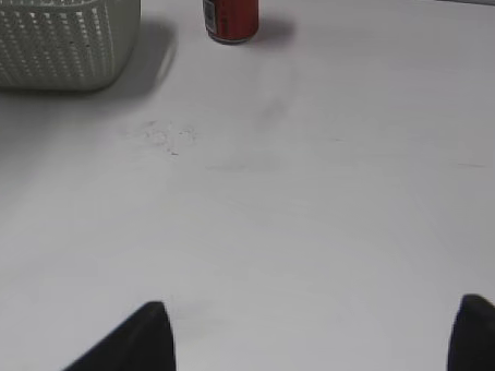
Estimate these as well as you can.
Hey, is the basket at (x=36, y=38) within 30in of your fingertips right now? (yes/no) yes
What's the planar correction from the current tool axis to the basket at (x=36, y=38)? left: 8.3in, up: 1.4in
